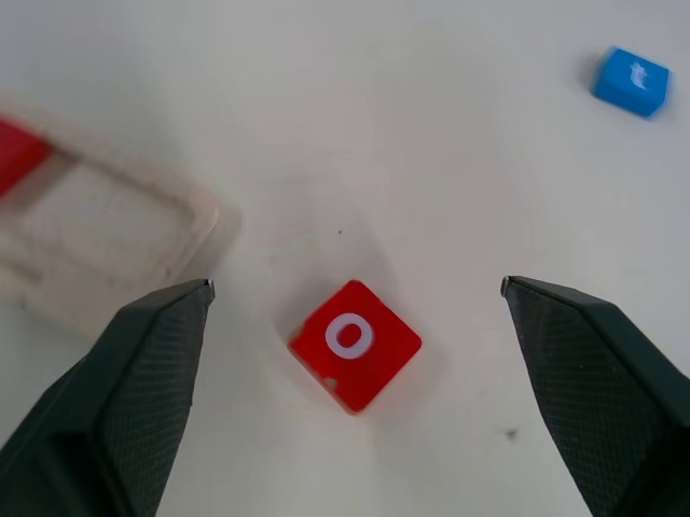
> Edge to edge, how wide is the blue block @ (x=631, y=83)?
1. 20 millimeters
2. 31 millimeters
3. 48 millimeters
2. 31 millimeters
